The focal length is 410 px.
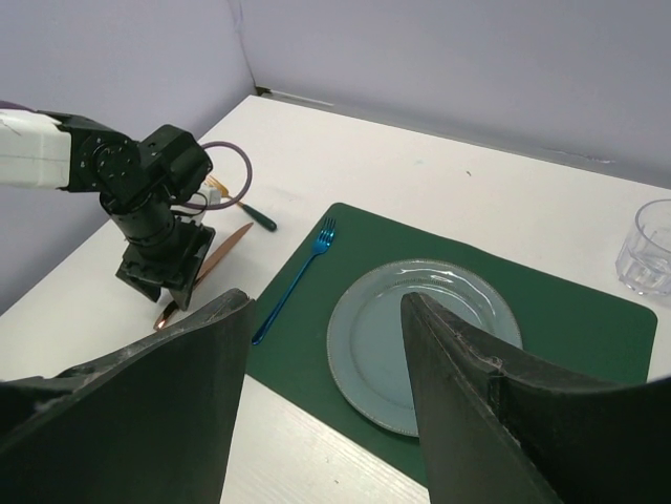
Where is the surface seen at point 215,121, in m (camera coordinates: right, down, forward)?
(-0.257, -0.279, 0.900)

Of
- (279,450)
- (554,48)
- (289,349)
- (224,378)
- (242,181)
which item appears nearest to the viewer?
(224,378)

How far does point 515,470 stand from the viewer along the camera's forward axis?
0.063m

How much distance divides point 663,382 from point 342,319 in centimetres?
48.1

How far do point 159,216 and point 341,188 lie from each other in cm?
31.9

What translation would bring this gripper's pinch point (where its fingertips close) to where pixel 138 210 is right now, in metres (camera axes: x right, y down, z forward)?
(-0.200, -0.059, 0.279)

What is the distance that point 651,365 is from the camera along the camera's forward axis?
437 millimetres

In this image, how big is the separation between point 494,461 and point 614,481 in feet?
0.084

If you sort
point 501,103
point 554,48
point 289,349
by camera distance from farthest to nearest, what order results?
point 501,103
point 554,48
point 289,349

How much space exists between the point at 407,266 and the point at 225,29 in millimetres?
639

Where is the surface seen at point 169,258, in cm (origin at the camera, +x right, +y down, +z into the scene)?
(-19.9, 1.2, 49.9)

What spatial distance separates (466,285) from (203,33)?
2.250ft

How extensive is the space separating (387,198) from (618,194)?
33.3 centimetres

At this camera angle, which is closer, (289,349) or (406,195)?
(289,349)

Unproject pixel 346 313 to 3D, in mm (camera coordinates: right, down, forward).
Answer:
(17, 81, 518)

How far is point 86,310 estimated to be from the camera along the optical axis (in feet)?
1.991

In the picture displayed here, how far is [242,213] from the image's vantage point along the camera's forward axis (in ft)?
2.247

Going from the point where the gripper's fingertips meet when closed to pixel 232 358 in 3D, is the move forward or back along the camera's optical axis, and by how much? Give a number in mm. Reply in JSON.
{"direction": "back", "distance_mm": 27}

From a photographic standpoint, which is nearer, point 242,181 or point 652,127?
point 652,127

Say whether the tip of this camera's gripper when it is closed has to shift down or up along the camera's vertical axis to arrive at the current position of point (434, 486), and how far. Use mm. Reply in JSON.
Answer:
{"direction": "down", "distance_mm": 42}

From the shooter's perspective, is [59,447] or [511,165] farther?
[511,165]

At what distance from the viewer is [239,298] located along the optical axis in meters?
0.133

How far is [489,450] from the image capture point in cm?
6.9

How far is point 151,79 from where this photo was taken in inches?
29.09

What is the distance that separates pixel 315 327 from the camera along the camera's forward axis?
0.532 metres

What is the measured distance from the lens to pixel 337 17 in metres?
0.711

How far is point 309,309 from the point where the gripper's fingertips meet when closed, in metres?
0.405
